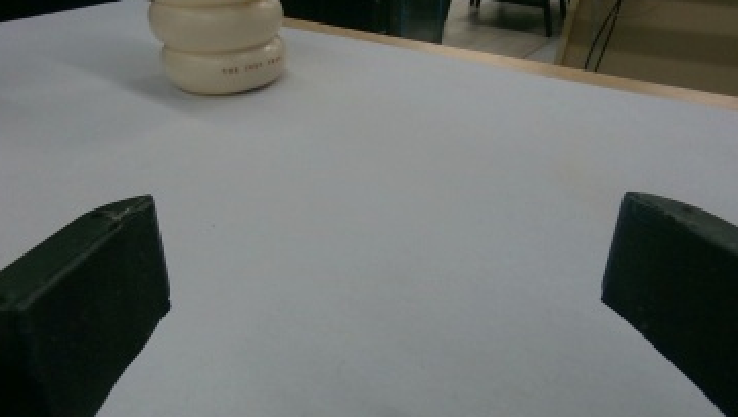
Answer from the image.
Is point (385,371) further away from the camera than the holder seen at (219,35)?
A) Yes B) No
B
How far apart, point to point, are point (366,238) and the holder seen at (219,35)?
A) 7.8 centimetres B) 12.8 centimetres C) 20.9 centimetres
C
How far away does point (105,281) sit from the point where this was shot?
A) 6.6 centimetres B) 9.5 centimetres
A
